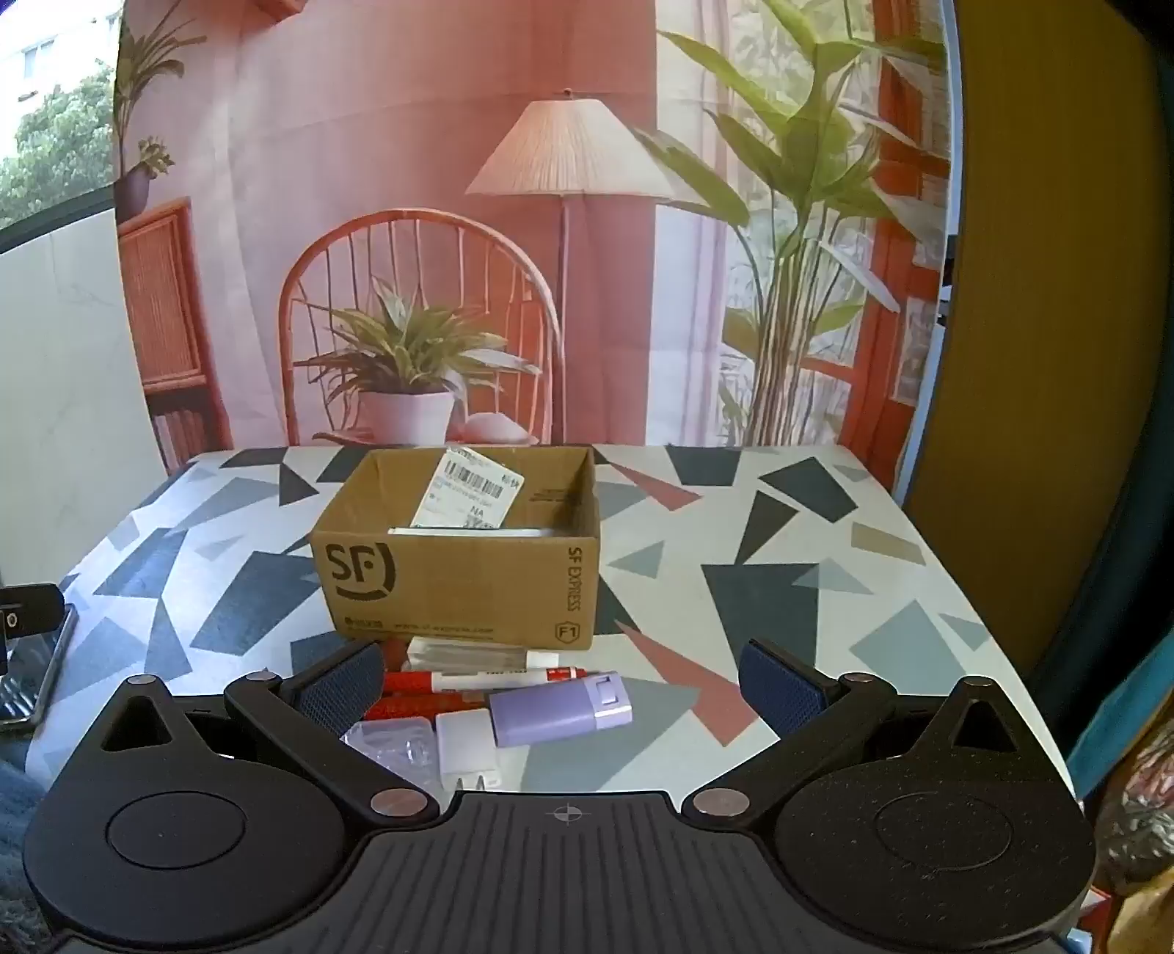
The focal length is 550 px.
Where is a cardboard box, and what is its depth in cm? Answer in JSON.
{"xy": [519, 591], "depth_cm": 37.5}
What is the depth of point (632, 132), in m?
0.516
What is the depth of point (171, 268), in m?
0.624
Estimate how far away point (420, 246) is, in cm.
61.4
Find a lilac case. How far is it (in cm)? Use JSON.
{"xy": [577, 707], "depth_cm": 33.6}
